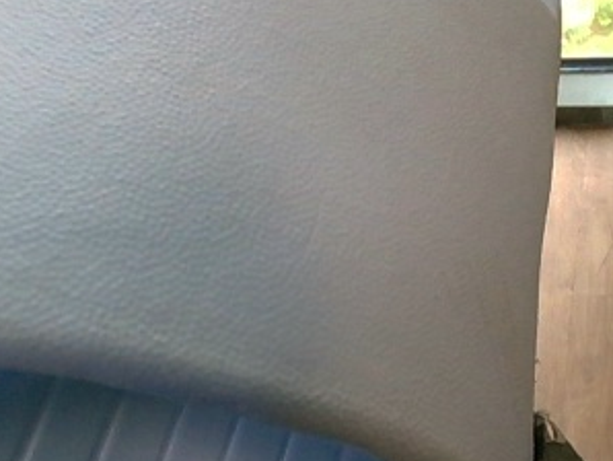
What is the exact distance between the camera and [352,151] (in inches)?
2.91

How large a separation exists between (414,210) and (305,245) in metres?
0.013

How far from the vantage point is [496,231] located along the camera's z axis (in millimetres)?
84

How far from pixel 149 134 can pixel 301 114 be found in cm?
1.3

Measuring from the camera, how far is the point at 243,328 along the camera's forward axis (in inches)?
2.47

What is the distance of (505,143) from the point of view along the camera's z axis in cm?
9.1

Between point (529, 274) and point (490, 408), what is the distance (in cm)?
2.0

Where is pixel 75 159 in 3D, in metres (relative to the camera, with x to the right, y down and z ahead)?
(-0.018, -0.005, 0.066)

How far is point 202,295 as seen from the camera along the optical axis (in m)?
0.063

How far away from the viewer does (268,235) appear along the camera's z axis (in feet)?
0.219

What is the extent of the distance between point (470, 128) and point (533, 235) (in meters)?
0.017

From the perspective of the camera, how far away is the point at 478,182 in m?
0.084

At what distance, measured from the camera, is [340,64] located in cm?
7.7

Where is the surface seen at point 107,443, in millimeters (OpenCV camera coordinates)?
(-28, 31, 121)

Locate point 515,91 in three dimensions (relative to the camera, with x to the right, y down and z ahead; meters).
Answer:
(0.025, -0.017, 0.096)

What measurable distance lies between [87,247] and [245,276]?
12 mm

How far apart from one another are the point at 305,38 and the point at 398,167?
0.048ft

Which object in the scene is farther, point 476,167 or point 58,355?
point 476,167

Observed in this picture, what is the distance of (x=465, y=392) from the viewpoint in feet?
0.242
